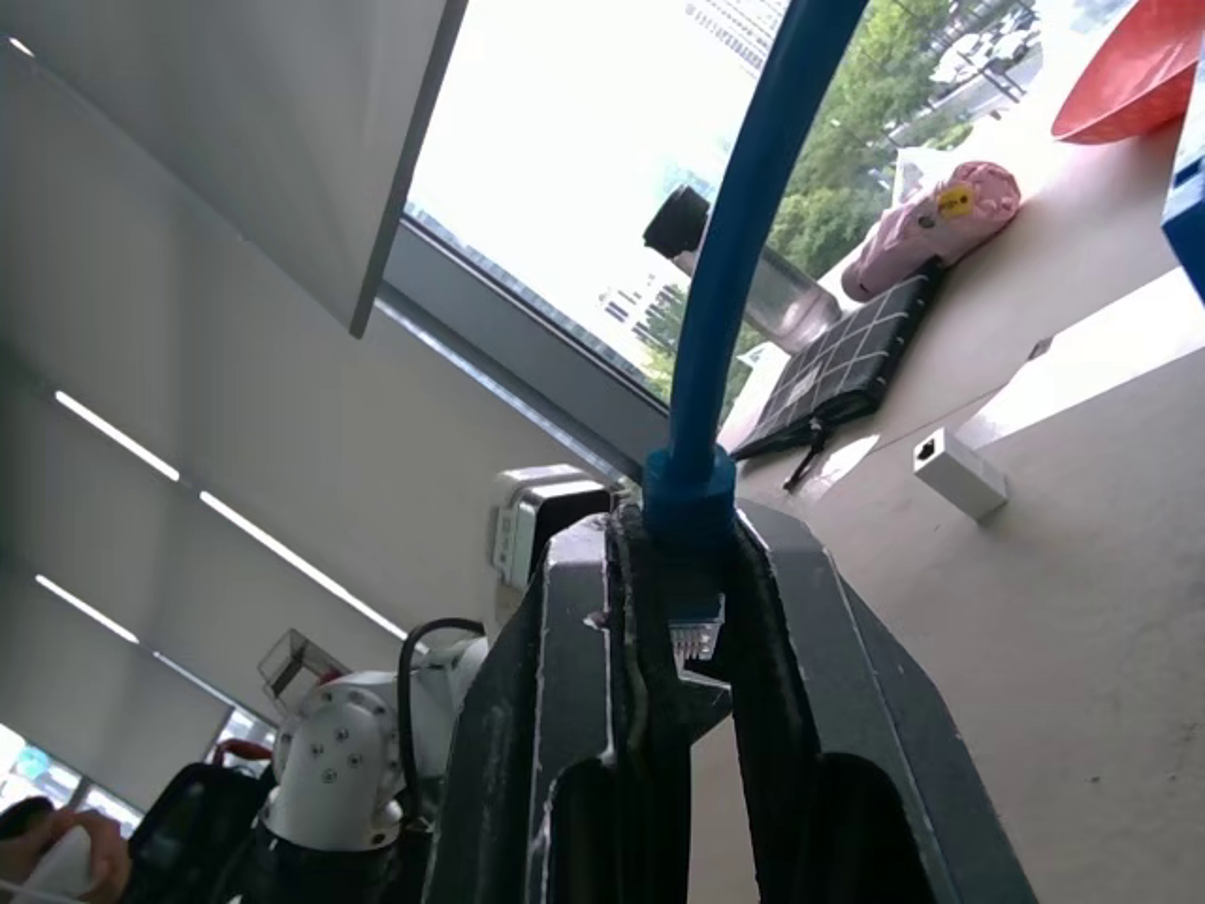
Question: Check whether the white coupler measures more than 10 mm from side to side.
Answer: Yes

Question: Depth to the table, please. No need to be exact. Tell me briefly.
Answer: Around 235 mm.

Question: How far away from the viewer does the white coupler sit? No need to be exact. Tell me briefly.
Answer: It's roughly 297 mm from the lens.

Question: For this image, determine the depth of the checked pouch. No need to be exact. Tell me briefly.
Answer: 517 mm.

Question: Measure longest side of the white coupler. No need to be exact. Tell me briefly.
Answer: About 39 mm, I think.

